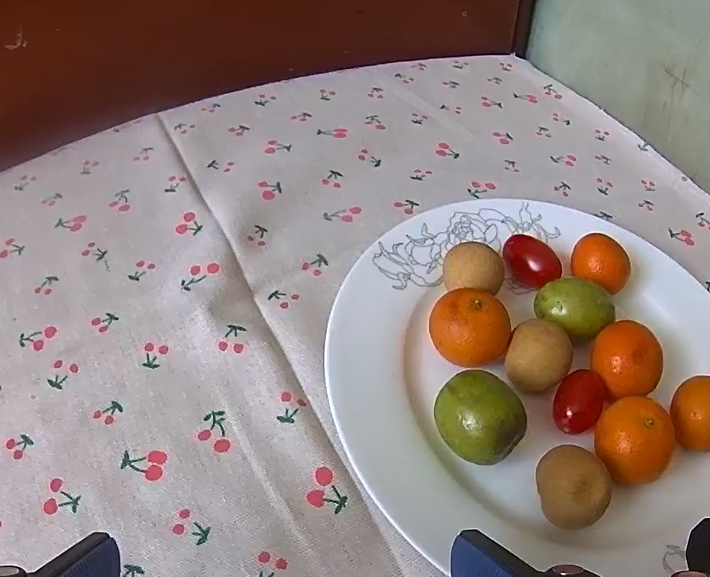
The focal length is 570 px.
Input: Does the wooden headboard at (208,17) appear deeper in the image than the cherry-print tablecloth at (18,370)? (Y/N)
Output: Y
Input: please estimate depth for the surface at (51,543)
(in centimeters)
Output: The surface at (51,543) sits about 16.6cm away.
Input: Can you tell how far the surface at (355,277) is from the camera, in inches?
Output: I'd estimate 9.3in.
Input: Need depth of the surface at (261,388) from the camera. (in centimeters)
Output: It's roughly 21.2cm from the lens.
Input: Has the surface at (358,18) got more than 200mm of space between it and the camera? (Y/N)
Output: Y
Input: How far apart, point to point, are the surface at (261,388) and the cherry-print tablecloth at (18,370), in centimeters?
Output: Looks like 10.8cm.
